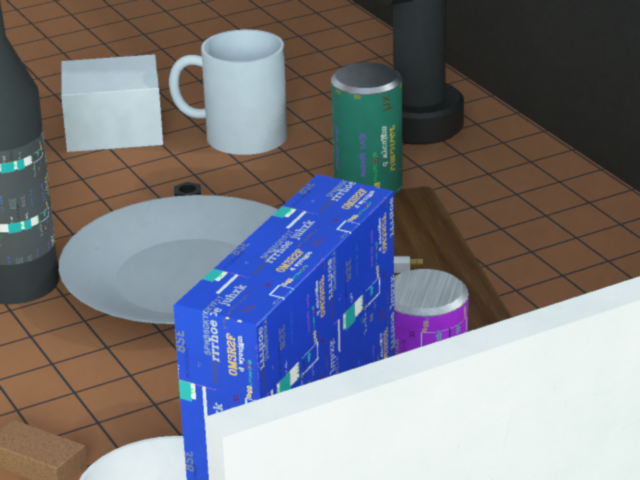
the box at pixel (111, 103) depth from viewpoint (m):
1.9
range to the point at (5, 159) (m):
1.6
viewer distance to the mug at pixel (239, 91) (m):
1.9
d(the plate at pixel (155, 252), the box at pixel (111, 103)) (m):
0.2
